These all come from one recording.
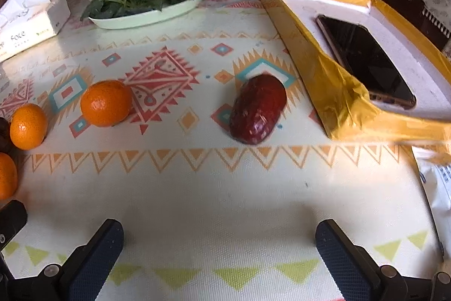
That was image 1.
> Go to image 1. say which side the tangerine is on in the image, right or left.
Left
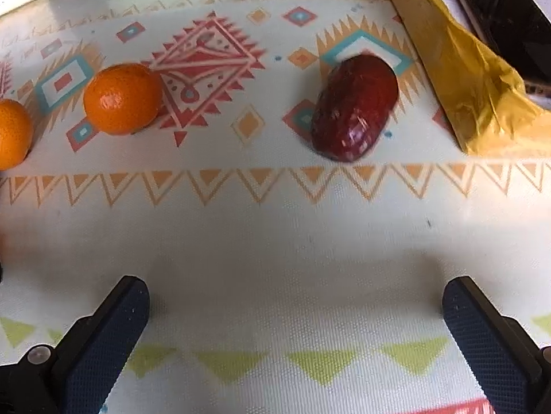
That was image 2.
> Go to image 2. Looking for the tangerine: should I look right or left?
Left
